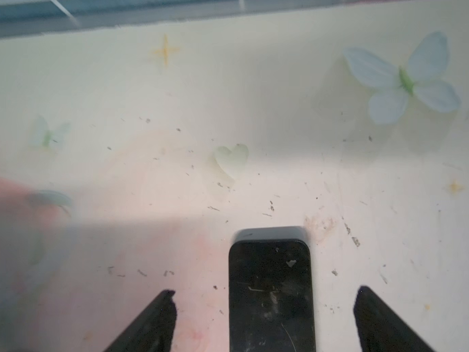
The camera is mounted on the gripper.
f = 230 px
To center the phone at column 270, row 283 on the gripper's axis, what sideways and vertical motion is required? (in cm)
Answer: right 1.0 centimeters and down 8.4 centimeters
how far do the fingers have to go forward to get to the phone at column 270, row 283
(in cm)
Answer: 7.4 centimeters
